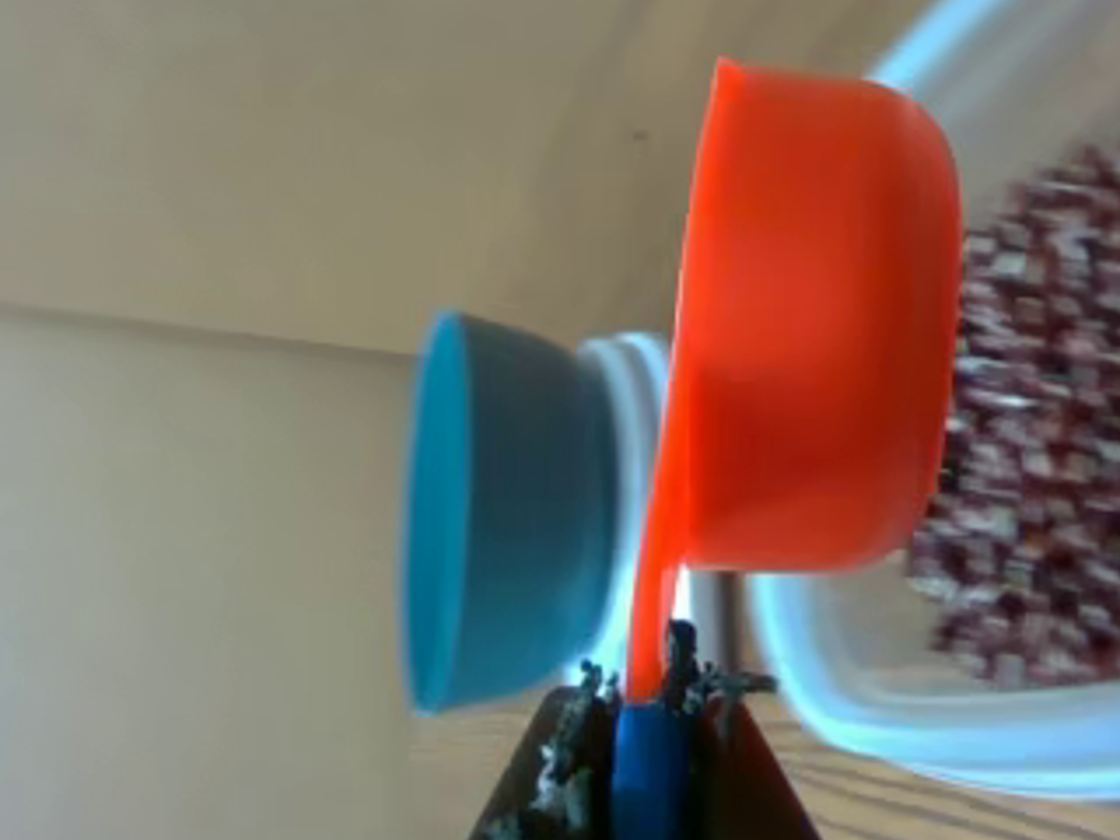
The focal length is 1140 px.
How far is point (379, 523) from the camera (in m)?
1.172
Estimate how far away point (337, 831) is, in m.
1.120
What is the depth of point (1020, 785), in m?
0.167
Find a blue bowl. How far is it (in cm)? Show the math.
Pixel: (516, 484)
Opposite edges: (494, 694), (528, 339)
Apparent size = √((528 − 494)² + (694 − 339)²) = 357 px
True size ≈ 13.6 cm
Depth = focal length × true size / apparent size = 1140 × 13.6 / 357 = 43.4 cm
